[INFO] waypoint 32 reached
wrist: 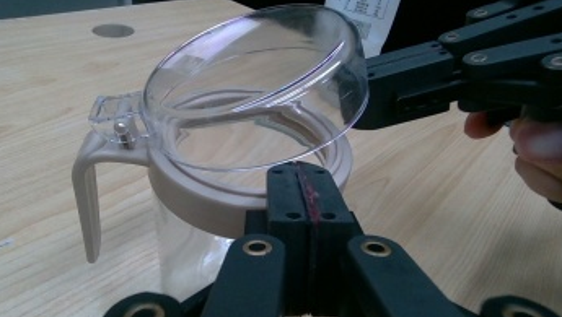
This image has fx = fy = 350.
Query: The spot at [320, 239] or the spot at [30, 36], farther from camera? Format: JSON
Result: {"result": "spot at [30, 36]"}
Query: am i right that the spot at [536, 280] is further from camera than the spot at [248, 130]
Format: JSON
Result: {"result": true}
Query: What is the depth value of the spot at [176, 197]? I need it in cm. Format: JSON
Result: {"result_cm": 9.9}
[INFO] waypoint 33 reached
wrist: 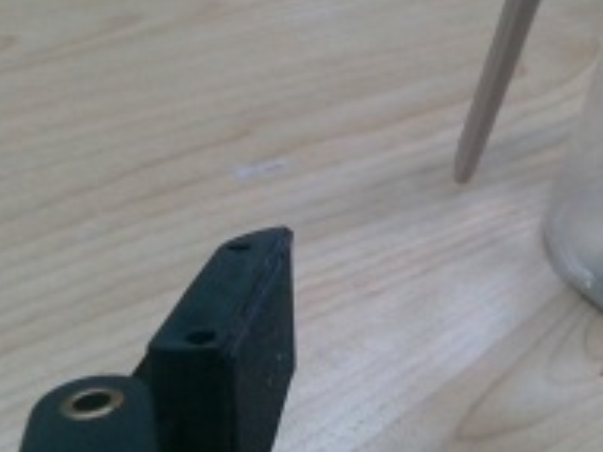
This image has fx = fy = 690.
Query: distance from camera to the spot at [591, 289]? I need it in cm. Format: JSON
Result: {"result_cm": 18.3}
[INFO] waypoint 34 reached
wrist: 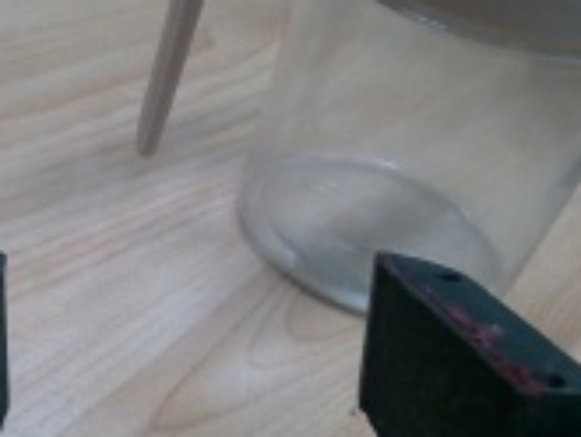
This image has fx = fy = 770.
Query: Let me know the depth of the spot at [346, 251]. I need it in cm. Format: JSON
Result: {"result_cm": 19.3}
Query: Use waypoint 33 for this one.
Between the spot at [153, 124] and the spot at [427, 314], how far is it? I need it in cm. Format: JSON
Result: {"result_cm": 11.6}
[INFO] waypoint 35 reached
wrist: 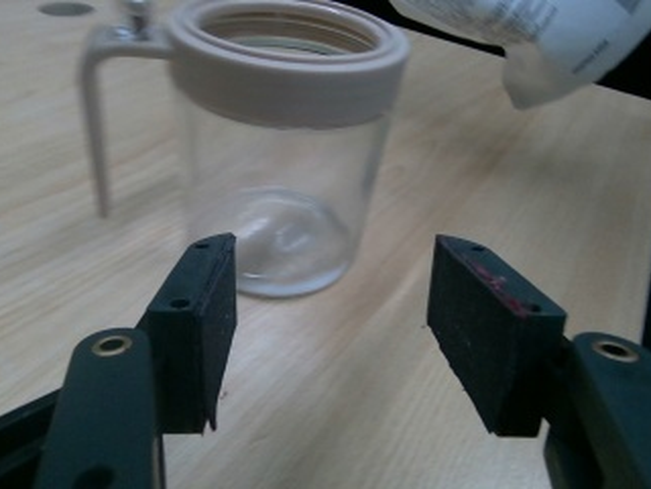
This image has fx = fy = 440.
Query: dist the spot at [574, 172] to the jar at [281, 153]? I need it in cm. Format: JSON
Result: {"result_cm": 23.7}
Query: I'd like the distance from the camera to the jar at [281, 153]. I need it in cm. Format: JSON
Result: {"result_cm": 13.6}
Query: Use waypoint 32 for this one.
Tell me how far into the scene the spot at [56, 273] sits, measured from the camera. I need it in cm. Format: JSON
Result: {"result_cm": 17.5}
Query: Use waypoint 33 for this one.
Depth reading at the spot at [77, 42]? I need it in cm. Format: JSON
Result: {"result_cm": 27.6}
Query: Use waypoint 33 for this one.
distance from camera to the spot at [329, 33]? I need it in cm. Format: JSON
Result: {"result_cm": 29.7}
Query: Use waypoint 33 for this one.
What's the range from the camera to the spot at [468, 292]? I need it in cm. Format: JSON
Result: {"result_cm": 18.8}
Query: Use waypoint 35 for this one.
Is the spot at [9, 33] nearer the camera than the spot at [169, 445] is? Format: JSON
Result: {"result": false}
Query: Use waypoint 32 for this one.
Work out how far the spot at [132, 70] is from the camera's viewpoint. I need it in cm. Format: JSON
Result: {"result_cm": 36.2}
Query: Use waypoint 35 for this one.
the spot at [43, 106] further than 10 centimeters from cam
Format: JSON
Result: {"result": true}
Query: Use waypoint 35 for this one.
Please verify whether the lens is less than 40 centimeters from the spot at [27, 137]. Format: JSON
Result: {"result": true}
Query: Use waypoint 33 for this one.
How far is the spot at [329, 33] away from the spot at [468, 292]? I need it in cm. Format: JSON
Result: {"result_cm": 15.3}
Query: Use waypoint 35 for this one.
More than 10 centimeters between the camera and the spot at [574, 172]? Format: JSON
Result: {"result": true}
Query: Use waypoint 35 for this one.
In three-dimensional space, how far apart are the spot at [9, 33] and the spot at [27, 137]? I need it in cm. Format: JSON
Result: {"result_cm": 18.2}
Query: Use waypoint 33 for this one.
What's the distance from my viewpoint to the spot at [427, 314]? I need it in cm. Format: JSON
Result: {"result_cm": 18.1}
